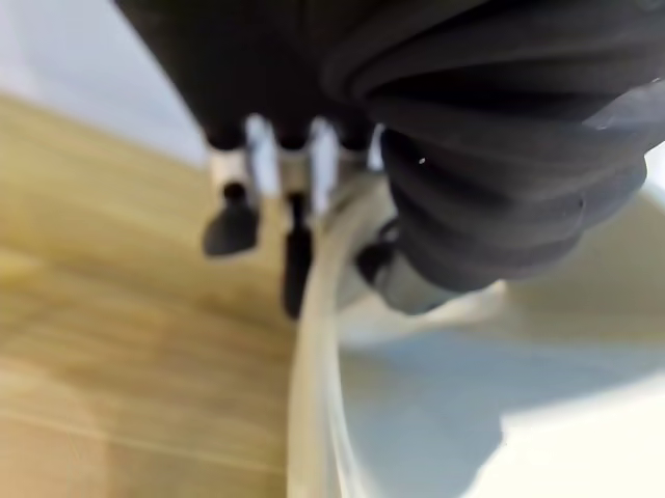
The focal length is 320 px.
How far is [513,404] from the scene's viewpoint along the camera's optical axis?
0.138 m

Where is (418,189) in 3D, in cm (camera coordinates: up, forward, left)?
(1.7, 6.8, -1.6)

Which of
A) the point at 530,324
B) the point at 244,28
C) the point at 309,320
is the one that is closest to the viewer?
the point at 244,28

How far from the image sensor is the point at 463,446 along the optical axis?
0.130 meters

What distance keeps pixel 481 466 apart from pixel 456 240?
0.342 feet

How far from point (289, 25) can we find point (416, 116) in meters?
0.031

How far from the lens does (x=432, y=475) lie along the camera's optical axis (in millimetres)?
121

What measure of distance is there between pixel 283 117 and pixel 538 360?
0.461 feet

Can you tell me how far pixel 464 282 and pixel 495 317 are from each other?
9.1 cm

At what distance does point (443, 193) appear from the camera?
0.065 metres

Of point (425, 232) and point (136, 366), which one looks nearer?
point (425, 232)

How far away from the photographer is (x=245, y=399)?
12.3cm

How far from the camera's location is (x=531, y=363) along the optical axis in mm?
142

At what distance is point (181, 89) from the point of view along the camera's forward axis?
0.085m

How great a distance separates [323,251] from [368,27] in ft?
0.211

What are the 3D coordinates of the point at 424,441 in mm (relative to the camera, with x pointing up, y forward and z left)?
(-69, 130, -34)

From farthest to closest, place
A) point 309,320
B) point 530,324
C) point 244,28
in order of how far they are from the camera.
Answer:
1. point 530,324
2. point 309,320
3. point 244,28

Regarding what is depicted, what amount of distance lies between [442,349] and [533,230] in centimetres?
11.0

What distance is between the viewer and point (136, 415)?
0.103 metres

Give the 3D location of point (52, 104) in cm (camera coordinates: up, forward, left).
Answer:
(11.9, 23.4, 20.8)

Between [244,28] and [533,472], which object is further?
[533,472]

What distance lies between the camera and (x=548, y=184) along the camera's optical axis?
0.055 m

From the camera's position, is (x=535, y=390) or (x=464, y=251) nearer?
(x=464, y=251)
